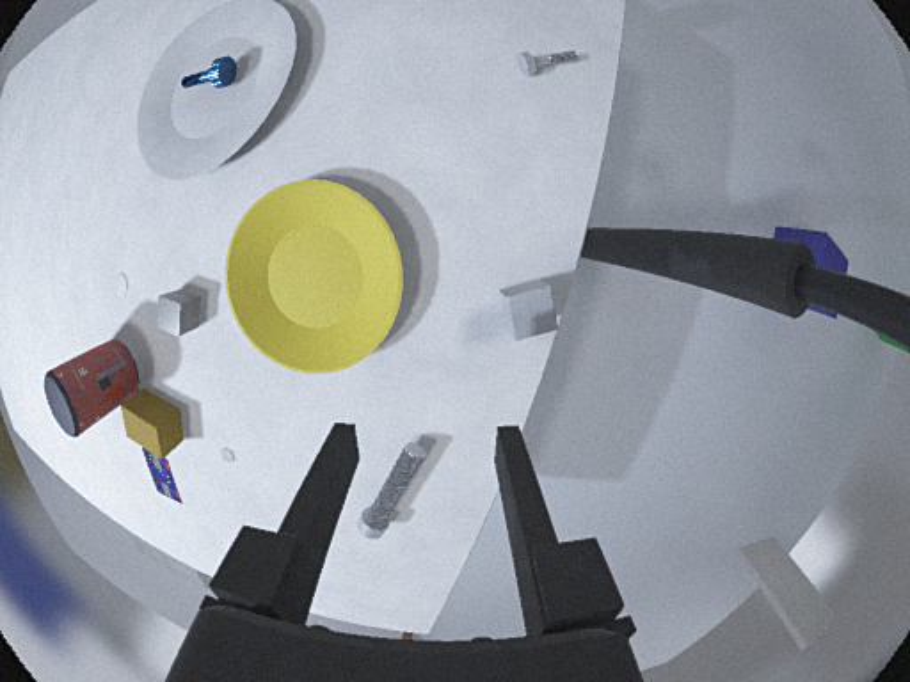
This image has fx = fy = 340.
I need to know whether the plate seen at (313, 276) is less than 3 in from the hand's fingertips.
No
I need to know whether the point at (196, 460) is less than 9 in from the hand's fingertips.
No
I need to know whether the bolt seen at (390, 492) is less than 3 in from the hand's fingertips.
No
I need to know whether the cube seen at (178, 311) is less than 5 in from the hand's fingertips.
No
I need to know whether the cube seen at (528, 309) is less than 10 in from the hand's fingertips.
Yes
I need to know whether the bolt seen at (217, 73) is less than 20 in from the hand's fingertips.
Yes
